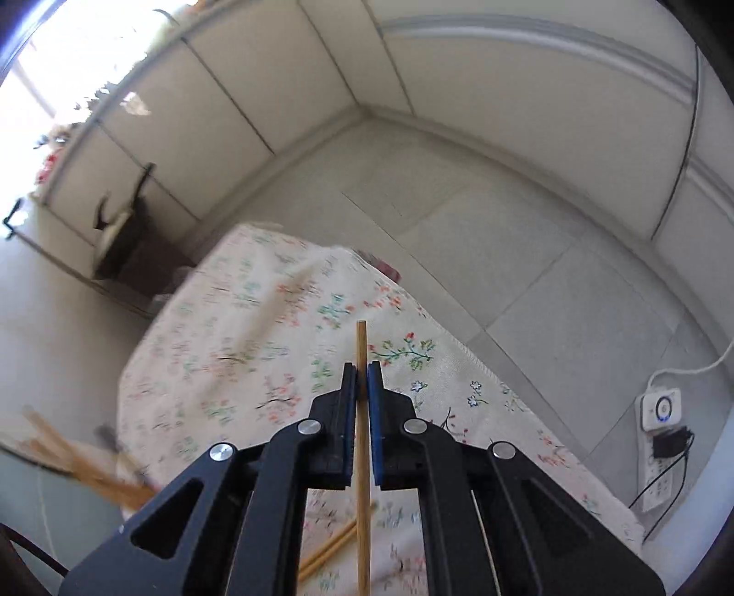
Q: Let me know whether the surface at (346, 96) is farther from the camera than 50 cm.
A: Yes.
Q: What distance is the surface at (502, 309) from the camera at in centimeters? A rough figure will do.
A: 46 cm.
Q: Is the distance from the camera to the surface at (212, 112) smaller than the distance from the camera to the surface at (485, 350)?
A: No.
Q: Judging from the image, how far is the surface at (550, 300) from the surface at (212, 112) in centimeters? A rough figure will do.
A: 113 cm.
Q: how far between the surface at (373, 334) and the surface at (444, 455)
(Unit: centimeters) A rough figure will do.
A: 17 cm.
